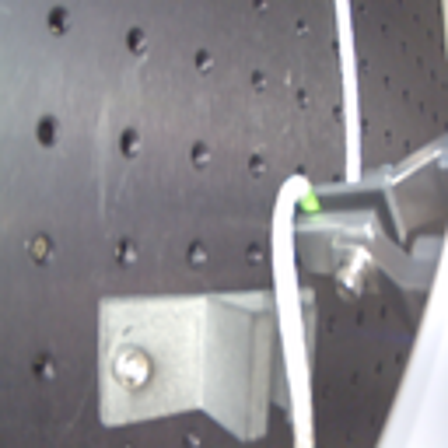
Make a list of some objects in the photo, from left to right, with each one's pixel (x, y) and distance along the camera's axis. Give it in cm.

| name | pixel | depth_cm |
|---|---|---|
| silver screw | [131, 369] | 9.7 |
| silver metal bracket | [218, 355] | 11.0 |

